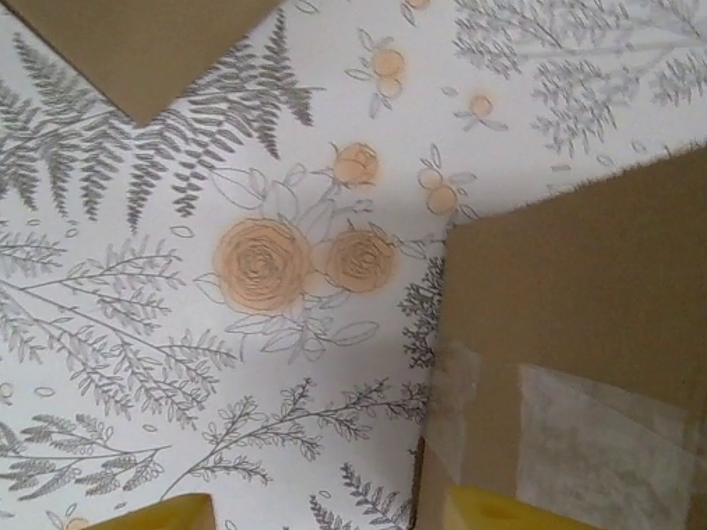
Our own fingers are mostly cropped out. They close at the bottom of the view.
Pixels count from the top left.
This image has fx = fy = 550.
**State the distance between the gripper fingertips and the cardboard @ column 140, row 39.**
0.156m.

